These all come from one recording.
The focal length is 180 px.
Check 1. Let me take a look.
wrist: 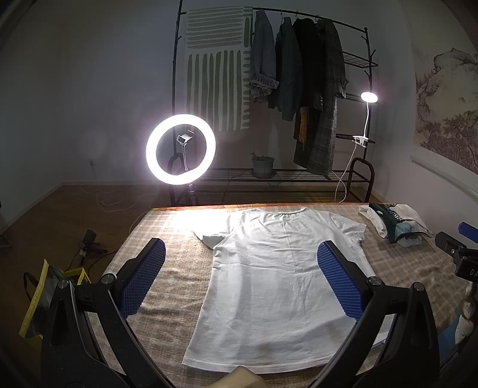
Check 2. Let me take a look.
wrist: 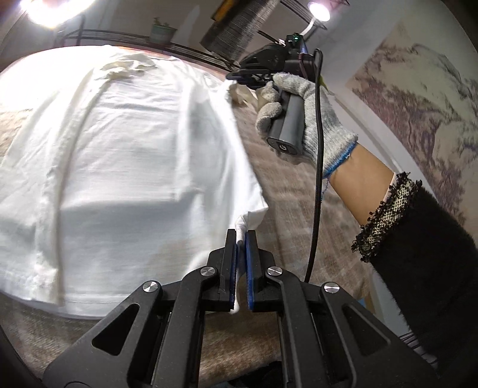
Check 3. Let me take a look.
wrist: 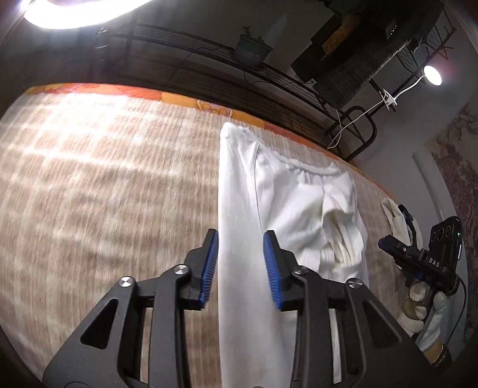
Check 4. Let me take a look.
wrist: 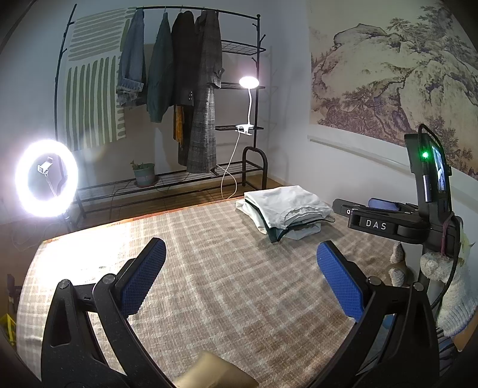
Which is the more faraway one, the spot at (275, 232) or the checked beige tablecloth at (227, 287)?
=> the spot at (275, 232)
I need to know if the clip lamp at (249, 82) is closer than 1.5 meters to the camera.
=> yep
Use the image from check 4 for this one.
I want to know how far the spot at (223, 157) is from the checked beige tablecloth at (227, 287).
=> roughly 1.445 meters
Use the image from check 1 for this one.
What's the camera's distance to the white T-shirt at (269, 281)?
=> roughly 0.348 meters
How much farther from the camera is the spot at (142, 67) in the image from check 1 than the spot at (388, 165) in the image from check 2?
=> 0.401 meters
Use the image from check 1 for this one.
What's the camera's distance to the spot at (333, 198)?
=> roughly 1.394 meters
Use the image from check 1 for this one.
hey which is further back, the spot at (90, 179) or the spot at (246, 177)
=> the spot at (90, 179)
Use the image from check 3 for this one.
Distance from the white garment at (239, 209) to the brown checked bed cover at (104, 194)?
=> roughly 0.117 meters
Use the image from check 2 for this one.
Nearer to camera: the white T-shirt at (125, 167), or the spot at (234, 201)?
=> the white T-shirt at (125, 167)
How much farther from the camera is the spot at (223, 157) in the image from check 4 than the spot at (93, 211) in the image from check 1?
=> 0.543 meters
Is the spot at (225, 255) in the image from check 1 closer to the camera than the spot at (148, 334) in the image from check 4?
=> nope
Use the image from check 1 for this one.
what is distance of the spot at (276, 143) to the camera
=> roughly 1.505 meters
